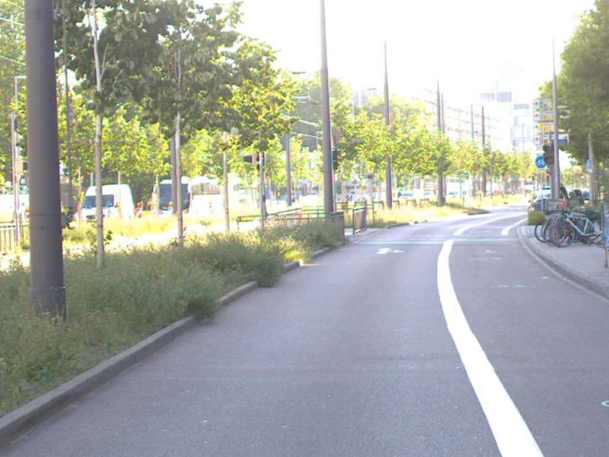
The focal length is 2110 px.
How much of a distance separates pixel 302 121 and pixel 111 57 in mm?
30310

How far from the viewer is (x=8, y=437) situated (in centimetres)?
1286

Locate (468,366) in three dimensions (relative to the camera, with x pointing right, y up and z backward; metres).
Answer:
(1.56, -1.29, -19.92)

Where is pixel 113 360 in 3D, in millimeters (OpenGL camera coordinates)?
(-1726, -1189, -19244)

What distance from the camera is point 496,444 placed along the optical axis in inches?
539

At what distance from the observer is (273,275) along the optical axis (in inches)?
1390

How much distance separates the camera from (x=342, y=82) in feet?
230

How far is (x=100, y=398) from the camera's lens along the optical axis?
16135mm

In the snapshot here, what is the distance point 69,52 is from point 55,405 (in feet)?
24.5

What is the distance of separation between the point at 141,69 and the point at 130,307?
3.69 m

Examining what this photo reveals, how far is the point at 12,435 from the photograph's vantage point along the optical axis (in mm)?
12947

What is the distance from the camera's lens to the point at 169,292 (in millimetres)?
23070

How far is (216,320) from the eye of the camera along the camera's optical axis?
83.6 feet

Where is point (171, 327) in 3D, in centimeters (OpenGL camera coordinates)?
(-150, -112, -2396)

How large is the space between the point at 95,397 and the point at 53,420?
1.98 metres

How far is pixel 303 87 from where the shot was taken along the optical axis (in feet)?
185
